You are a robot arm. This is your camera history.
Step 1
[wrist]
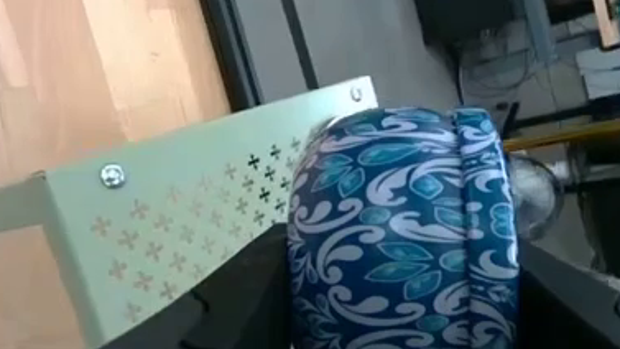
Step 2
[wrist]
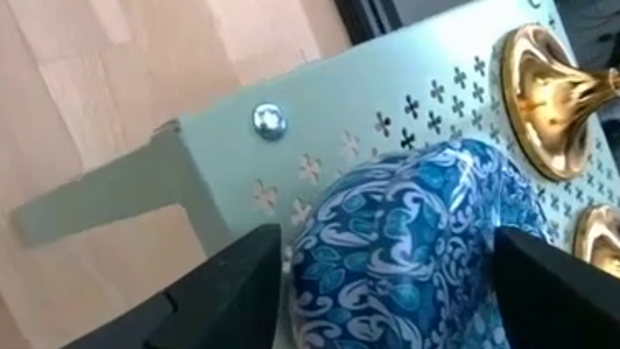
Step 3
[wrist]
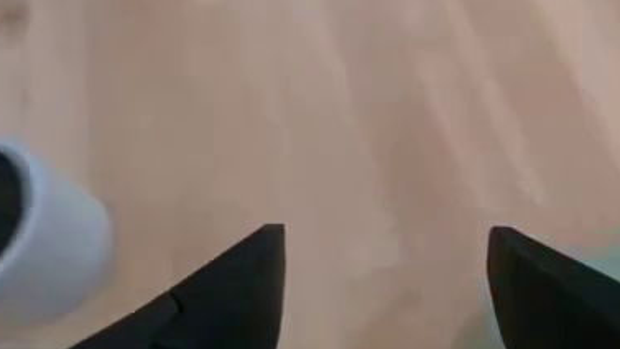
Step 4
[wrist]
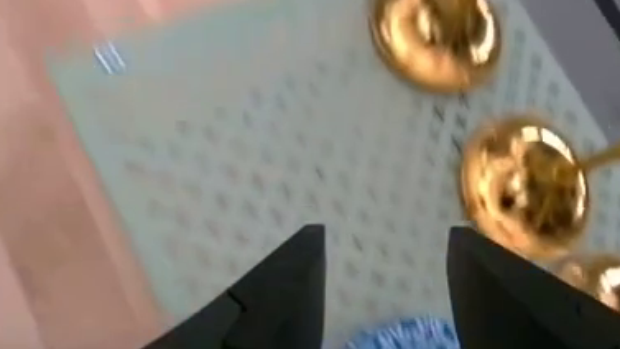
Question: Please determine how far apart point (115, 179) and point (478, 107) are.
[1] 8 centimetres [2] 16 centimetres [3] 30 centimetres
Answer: [2]

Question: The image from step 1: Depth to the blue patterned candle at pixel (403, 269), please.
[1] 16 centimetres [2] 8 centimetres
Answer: [2]

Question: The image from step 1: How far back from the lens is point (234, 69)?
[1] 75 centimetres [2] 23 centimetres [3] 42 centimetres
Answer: [3]

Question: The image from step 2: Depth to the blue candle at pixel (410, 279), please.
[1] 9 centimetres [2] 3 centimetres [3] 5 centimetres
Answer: [1]

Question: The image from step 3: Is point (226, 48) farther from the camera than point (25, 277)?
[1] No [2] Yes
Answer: [2]

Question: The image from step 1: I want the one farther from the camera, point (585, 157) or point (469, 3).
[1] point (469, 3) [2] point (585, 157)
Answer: [2]

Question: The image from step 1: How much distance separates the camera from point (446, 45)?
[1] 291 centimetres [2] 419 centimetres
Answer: [1]

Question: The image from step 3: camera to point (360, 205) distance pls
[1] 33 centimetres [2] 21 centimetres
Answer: [1]

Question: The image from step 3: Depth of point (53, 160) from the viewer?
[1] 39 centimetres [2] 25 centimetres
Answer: [1]

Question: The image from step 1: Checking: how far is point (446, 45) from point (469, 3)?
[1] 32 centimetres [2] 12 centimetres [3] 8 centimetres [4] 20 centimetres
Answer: [1]

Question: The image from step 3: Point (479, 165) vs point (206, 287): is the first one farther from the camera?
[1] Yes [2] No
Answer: [1]

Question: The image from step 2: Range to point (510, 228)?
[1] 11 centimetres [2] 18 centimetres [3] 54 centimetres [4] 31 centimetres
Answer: [1]

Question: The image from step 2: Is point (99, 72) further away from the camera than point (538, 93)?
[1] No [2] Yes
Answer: [2]

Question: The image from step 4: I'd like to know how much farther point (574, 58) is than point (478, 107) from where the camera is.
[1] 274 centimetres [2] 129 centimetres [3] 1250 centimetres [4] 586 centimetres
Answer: [2]

